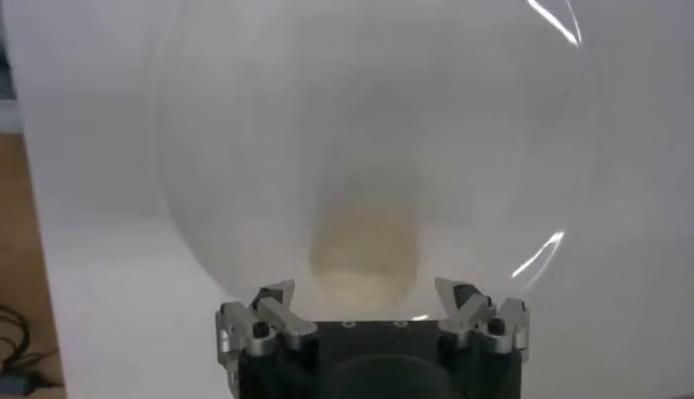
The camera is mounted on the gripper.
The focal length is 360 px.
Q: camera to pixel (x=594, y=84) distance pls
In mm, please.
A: The camera is 282 mm from pixel (x=594, y=84).
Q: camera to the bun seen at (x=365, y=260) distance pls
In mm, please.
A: The camera is 273 mm from the bun seen at (x=365, y=260).
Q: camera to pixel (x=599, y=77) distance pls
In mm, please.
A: The camera is 283 mm from pixel (x=599, y=77).
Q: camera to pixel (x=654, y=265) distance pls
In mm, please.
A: The camera is 314 mm from pixel (x=654, y=265).
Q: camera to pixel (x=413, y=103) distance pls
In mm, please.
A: The camera is 263 mm from pixel (x=413, y=103).
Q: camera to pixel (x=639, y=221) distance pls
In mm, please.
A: The camera is 306 mm from pixel (x=639, y=221).
